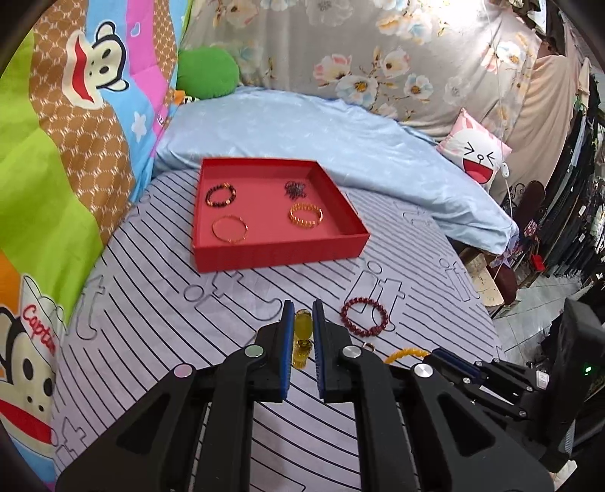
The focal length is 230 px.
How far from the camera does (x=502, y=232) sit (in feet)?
2.019

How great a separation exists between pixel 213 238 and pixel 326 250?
16.4 cm

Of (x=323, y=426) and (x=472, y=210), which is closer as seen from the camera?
(x=323, y=426)

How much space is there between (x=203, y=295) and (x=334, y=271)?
0.598ft

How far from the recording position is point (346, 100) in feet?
3.483

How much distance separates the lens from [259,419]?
17.8 centimetres

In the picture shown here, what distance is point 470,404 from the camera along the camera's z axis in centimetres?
4.2

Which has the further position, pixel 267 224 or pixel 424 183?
pixel 424 183

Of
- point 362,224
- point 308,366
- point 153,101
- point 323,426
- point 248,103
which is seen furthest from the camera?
point 248,103

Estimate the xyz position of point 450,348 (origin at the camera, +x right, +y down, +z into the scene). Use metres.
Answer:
(0.220, 0.152, 0.270)

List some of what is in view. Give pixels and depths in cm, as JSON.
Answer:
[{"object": "red tray", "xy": [280, 250], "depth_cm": 29.3}]

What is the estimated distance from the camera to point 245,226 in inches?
14.15

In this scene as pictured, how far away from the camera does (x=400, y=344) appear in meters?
0.267

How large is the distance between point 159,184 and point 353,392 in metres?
0.479

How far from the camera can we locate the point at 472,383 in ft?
0.410

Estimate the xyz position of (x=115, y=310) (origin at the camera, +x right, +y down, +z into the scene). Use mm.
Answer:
(-227, 78, 208)

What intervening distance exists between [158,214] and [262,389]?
37.2 centimetres

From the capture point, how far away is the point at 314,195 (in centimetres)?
46.4
